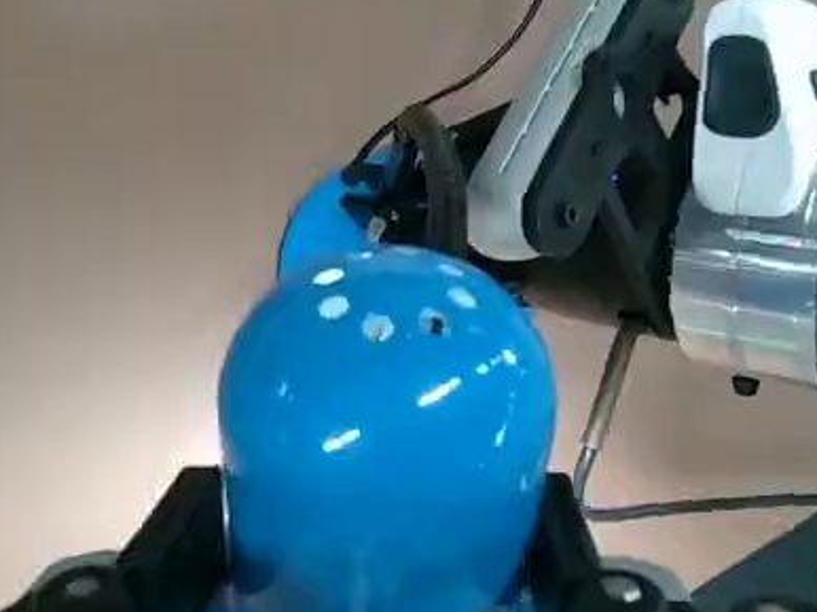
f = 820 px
[request] What distance is the lampshade seen at column 382, row 469 from the robot's fingertips (centimeters)? Just the number.
[reply] 4.5
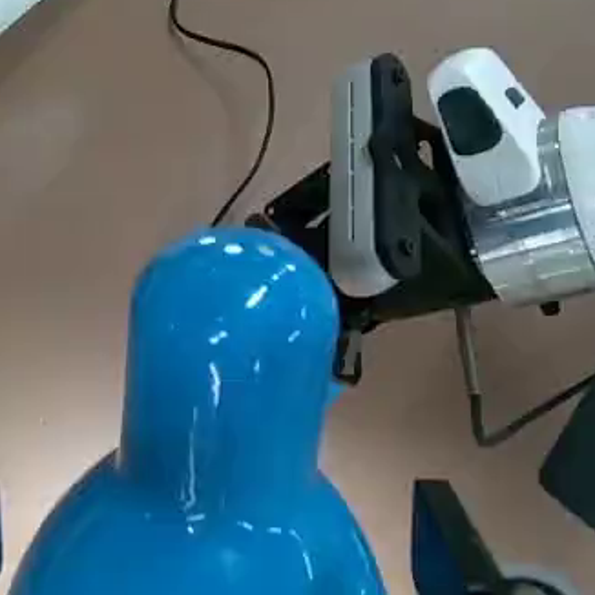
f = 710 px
[request] What distance is the glossy blue cone-shaped lampshade seen at column 208, row 544 from the robot's fingertips (centimeters)? Just the number.
[reply] 2.1
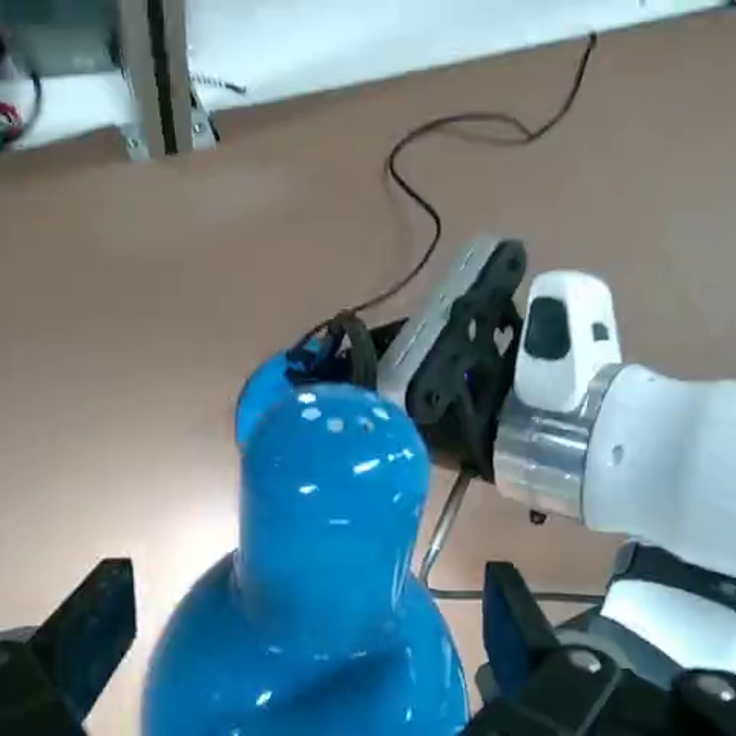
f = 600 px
[request] What distance is the lampshade seen at column 318, row 614 from the robot's fingertips (centimeters)? Just the number.
[reply] 3.2
